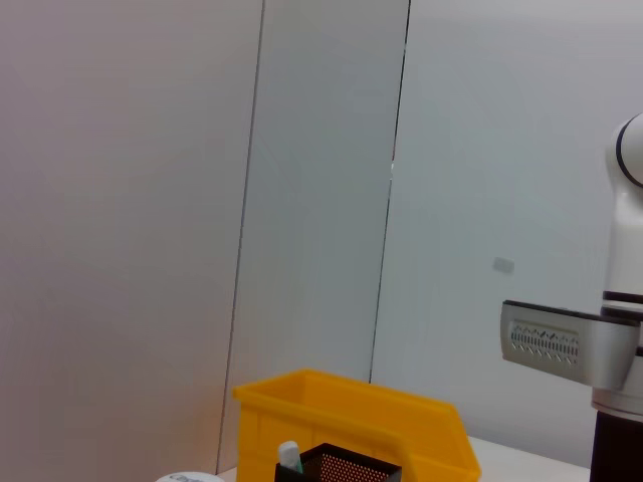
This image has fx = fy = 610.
I'm trying to figure out if the surface at 64,127 or the surface at 435,228 is closer to the camera. Which? Answer in a sentence. Answer: The surface at 64,127 is closer.
What's the straight distance from the back wall seen at 132,201 over to the surface at 435,228, in centimetres? Tell me briefly. Answer: Around 60.6 centimetres.
Check the photo: how much farther is the surface at 400,280 than the back wall seen at 132,201, in centimetres? Tell me briefly. Answer: 51.1 centimetres more distance.
The surface at 137,298 to the surface at 102,72, how far, in centimetres? Answer in a sentence. Answer: I get 19.9 centimetres.
What is the depth value of the surface at 137,298, in centimetres? Tell me briefly. Answer: 55.9 centimetres or so.
The surface at 359,189 closer than the surface at 102,72? Write 1 for yes and 0 for no. Answer: 0
